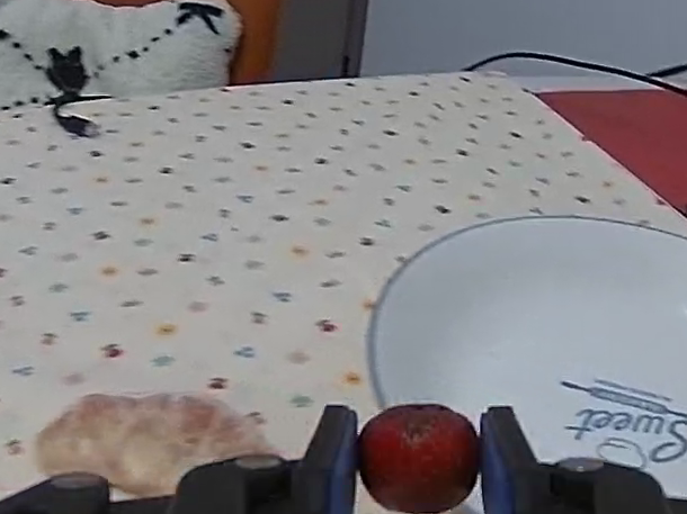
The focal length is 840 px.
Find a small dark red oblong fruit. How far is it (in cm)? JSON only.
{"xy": [417, 453], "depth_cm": 13.5}
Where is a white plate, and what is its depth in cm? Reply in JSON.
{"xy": [642, 348], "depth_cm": 35.4}
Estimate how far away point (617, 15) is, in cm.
121.6
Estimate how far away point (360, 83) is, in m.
0.597
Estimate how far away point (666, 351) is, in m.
0.353
